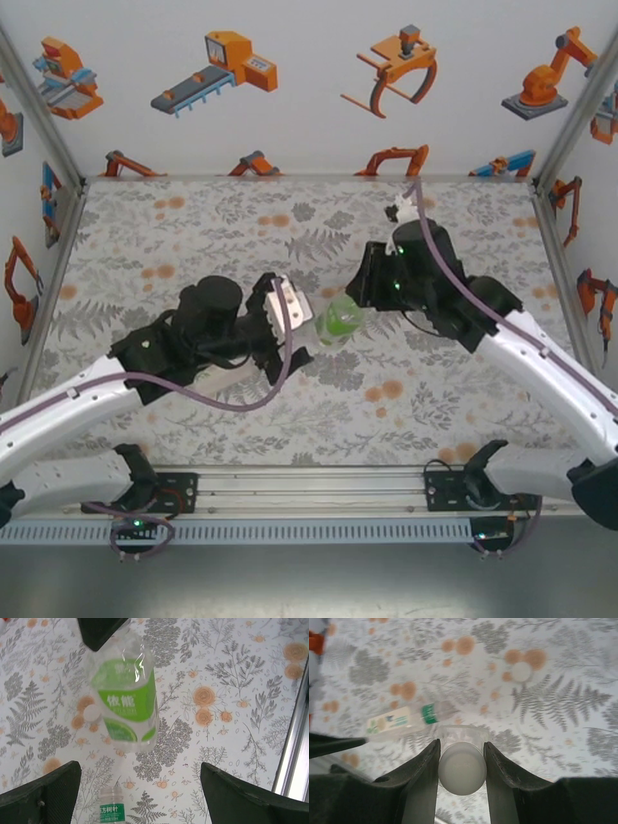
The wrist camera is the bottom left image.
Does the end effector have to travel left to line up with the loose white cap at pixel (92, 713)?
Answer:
Yes.
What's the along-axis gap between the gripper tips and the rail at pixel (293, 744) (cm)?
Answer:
It's 13.1 cm.
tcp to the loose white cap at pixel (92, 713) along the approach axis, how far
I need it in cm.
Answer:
Looks like 22.5 cm.
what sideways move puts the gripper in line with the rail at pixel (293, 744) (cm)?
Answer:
25.1 cm to the right to line up with the rail at pixel (293, 744).
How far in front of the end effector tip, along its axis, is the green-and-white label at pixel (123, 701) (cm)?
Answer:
Close to 7.2 cm.
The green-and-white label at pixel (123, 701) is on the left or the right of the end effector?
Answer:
Left.
